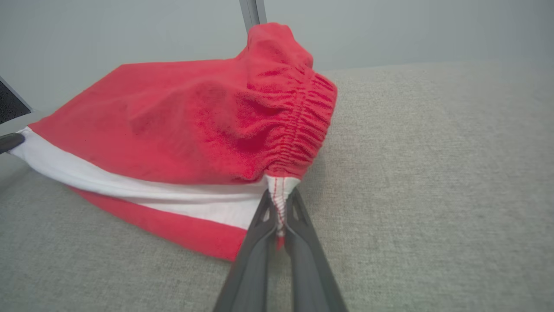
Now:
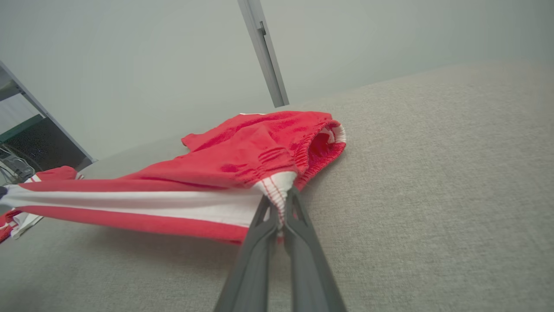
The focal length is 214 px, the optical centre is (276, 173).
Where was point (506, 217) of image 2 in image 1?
out of view
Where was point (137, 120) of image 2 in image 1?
[83, 67]
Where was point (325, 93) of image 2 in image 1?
[320, 67]
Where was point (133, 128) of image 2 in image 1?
[78, 76]
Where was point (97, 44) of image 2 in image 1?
out of view
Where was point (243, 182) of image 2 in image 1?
moved
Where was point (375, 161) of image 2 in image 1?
[397, 228]
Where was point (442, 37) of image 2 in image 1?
[474, 19]
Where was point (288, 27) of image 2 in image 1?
out of view
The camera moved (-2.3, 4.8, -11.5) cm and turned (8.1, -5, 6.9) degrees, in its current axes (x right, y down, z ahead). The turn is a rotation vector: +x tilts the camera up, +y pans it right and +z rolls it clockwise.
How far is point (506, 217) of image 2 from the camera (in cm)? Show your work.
Match in image 1: out of view, so can't triangulate
Depth ≈ 14.3 cm
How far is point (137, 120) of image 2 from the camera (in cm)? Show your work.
Match in image 1: (83, 67)
Lens distortion: too large to triangulate
Depth ≈ 88.4 cm
